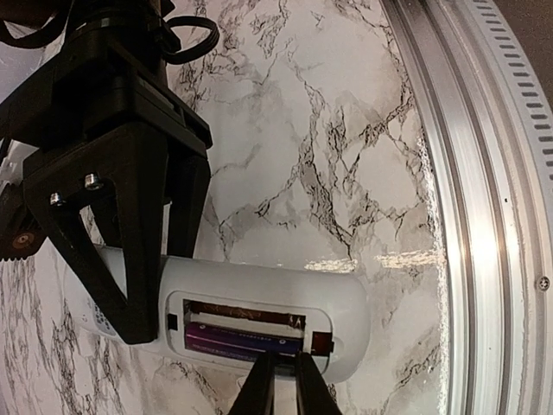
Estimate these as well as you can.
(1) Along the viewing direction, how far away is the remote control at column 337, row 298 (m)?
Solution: The distance from the camera to the remote control at column 337, row 298 is 0.095 m.
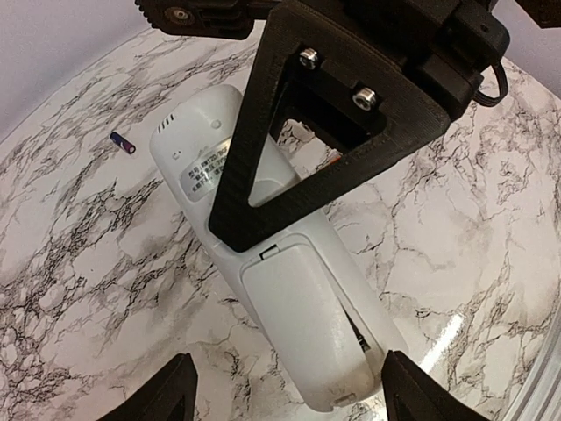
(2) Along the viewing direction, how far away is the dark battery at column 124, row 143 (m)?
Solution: The distance from the camera to the dark battery at column 124, row 143 is 0.285 m.
